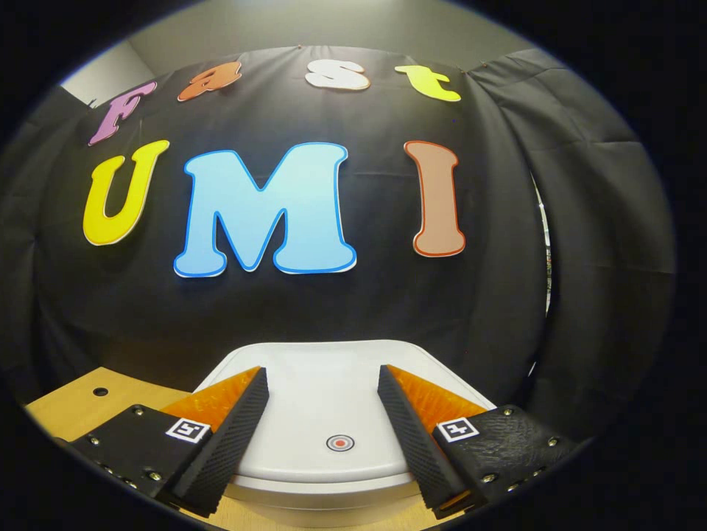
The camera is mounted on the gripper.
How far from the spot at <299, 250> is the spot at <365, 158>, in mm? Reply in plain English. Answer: Measured in 3D, the distance from the spot at <365, 158> to the spot at <299, 250> is 261mm.
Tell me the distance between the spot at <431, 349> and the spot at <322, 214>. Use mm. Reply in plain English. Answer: The vector from the spot at <431, 349> to the spot at <322, 214> has a length of 447mm.
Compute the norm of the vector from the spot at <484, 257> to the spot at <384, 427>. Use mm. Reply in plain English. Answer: The distance from the spot at <484, 257> to the spot at <384, 427> is 564mm.
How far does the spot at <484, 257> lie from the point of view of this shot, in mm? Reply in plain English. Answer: Along the camera's viewing axis, the spot at <484, 257> is 548mm out.
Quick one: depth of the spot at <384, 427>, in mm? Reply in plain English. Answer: The photo places the spot at <384, 427> at a depth of 111mm.
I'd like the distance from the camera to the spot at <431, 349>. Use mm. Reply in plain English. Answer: The estimated depth of the spot at <431, 349> from the camera is 535mm.
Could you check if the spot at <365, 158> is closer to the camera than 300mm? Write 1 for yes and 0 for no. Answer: 0
